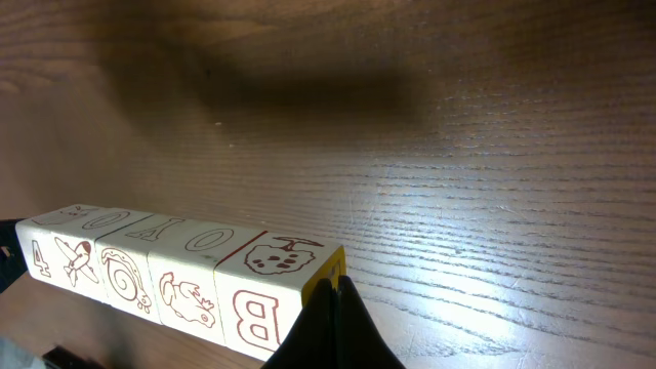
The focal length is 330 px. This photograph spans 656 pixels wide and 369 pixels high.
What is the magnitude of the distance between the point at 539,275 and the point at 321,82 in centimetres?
14.6

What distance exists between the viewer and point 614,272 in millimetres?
142

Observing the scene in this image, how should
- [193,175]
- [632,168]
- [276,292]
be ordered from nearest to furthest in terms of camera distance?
[276,292], [632,168], [193,175]

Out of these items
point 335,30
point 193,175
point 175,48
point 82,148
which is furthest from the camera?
point 82,148

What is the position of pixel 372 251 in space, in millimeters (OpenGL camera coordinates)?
(28, -41, -197)

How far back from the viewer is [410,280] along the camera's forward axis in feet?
0.62

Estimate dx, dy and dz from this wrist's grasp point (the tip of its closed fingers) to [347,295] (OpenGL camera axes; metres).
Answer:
(0.006, 0.008, 0.015)

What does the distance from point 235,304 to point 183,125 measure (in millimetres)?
178

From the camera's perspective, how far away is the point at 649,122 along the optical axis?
0.12m

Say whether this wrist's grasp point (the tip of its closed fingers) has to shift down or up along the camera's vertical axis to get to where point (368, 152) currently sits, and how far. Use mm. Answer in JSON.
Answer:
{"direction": "up", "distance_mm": 52}

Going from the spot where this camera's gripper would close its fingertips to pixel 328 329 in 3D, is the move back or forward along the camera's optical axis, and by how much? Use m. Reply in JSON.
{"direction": "back", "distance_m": 0.026}

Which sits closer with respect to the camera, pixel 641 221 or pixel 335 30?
pixel 641 221

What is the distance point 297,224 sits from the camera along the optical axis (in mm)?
217

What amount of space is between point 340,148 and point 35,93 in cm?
34.6

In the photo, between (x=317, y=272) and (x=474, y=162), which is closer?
(x=317, y=272)

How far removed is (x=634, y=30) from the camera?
0.12 metres

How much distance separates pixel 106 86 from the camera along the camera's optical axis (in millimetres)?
276

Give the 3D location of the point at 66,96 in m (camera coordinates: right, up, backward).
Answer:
(-0.243, 0.081, -0.309)

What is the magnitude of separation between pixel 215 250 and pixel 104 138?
0.826 feet

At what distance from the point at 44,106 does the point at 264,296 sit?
0.37 m

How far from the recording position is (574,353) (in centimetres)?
15.8

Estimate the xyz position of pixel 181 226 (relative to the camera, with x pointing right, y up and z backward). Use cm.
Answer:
(-6.0, -1.8, -13.9)

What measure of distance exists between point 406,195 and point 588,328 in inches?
4.05

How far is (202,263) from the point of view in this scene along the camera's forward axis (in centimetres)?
10.8

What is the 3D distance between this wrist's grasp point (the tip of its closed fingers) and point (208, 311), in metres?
0.04

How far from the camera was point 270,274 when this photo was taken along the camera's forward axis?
0.327 feet

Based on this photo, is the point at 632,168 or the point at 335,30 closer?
the point at 632,168
